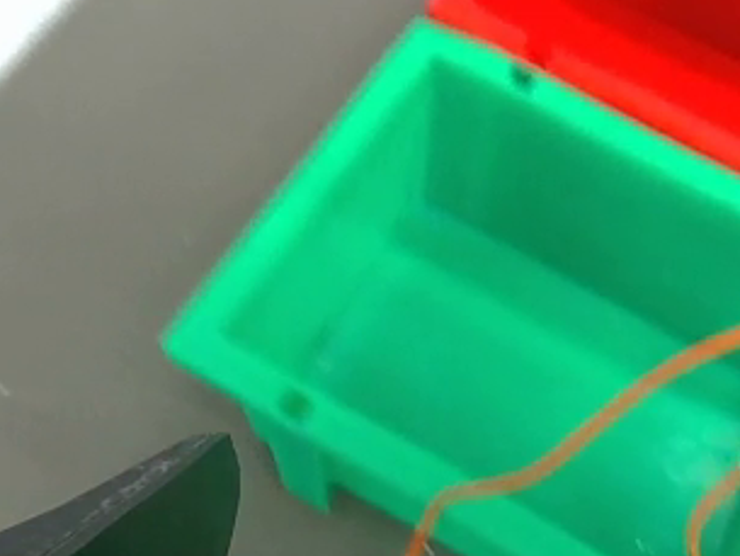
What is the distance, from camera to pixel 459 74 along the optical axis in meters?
0.266

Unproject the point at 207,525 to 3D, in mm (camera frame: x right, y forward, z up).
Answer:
(-23, 139, -36)

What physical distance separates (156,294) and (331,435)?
12.5 centimetres

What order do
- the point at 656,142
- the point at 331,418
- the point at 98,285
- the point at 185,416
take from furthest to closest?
the point at 98,285 → the point at 185,416 → the point at 656,142 → the point at 331,418

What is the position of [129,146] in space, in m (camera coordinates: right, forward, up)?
(-0.083, 0.348, 0.045)

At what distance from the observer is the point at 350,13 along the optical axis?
0.376 m

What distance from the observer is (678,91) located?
355 millimetres

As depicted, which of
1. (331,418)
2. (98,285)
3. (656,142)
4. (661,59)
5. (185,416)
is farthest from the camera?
(661,59)

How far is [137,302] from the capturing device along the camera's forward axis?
0.320 metres

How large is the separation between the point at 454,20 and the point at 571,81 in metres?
0.037

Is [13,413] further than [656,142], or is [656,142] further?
[13,413]

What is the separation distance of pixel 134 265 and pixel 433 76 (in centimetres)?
12.1

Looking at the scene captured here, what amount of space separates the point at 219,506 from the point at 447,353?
0.556ft

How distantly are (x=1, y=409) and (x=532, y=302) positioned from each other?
17.0 cm

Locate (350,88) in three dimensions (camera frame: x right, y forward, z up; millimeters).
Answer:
(-6, 360, 70)

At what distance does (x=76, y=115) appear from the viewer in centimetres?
35.5

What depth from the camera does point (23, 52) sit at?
36.9 cm

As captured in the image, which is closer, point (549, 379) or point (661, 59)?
point (549, 379)

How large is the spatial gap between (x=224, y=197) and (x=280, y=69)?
0.193 feet

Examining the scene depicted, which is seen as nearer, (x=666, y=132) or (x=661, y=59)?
(x=666, y=132)

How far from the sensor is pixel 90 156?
0.347m

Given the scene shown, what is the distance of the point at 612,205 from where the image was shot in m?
0.273

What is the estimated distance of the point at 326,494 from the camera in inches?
10.93
